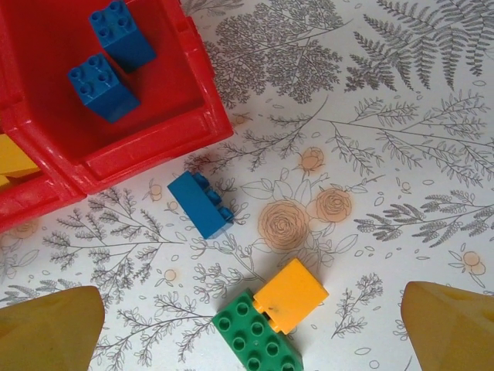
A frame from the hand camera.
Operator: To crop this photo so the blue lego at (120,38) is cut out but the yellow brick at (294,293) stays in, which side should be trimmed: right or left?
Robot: left
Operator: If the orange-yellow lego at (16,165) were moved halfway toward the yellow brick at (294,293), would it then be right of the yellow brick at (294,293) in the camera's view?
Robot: no
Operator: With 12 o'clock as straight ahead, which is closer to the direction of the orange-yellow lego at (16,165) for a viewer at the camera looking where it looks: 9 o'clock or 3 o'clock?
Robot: 9 o'clock
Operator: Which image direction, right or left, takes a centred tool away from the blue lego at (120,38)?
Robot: right
